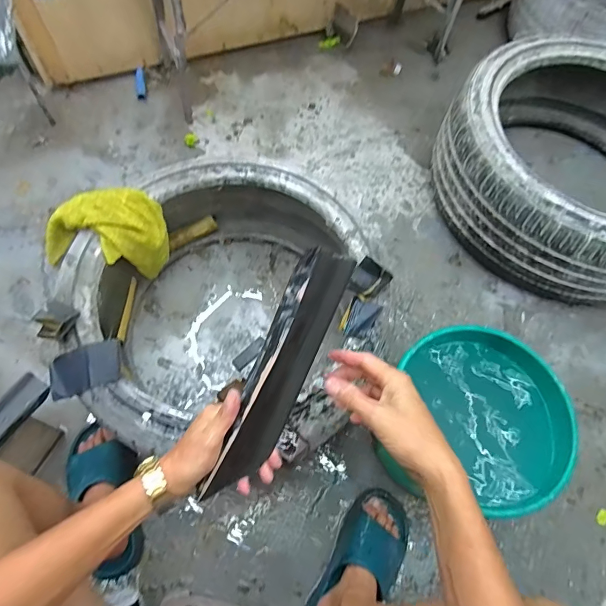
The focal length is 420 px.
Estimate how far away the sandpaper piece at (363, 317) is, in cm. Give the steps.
Edges: (368, 301), (350, 337)
True span ≈ 6.8 cm
Apparent span = √((368 - 350)² + (337 - 301)²) = 40 px
Distance from the camera = focal length × true span / apparent span = 420 × 6.8 / 40 = 71.4 cm
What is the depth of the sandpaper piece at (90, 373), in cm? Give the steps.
Edges: (49, 378), (121, 360)
True span ≈ 11.5 cm
Apparent span = √((121 - 49)² + (378 - 360)²) = 74 px
Distance from the camera = focal length × true span / apparent span = 420 × 11.5 / 74 = 65.3 cm
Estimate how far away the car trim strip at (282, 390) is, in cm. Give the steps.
Edges: (323, 248), (214, 493)
True span ≈ 27.4 cm
Apparent span = √((323 - 214)² + (493 - 248)²) = 268 px
Distance from the camera = focal length × true span / apparent span = 420 × 27.4 / 268 = 42.9 cm
